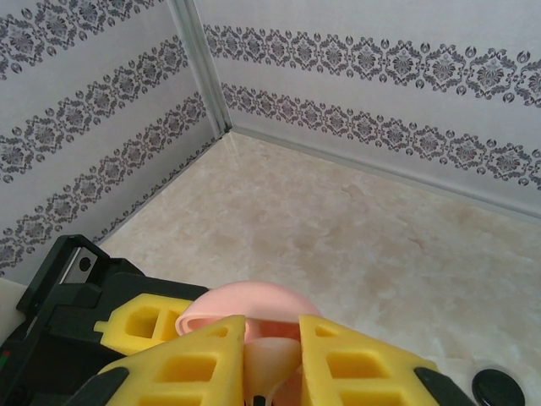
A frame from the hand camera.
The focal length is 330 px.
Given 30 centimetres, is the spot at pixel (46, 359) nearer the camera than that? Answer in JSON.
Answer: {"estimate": true}
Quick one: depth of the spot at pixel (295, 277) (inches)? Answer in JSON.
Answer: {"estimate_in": 21}
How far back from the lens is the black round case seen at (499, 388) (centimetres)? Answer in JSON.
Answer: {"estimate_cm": 36}
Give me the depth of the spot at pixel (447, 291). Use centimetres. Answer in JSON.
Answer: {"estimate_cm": 46}
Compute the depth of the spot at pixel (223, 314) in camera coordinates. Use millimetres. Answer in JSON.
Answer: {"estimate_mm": 96}
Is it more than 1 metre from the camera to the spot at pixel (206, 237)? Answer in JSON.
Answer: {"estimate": false}
